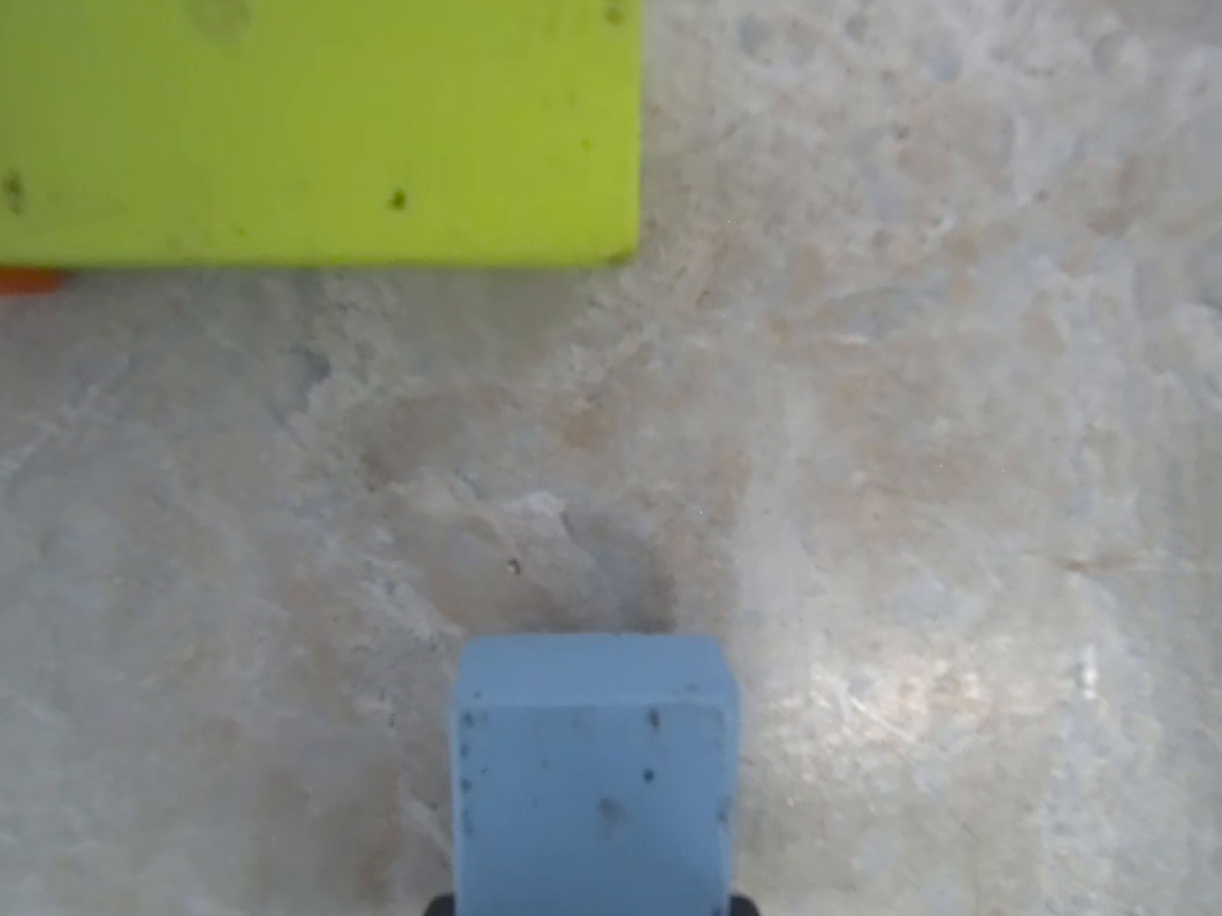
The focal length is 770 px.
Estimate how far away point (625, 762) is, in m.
0.074
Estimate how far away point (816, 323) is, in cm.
8.7
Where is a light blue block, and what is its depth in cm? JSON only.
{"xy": [596, 724], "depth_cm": 7.3}
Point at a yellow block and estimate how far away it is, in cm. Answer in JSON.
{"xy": [304, 62], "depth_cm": 6.6}
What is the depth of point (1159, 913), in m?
0.107
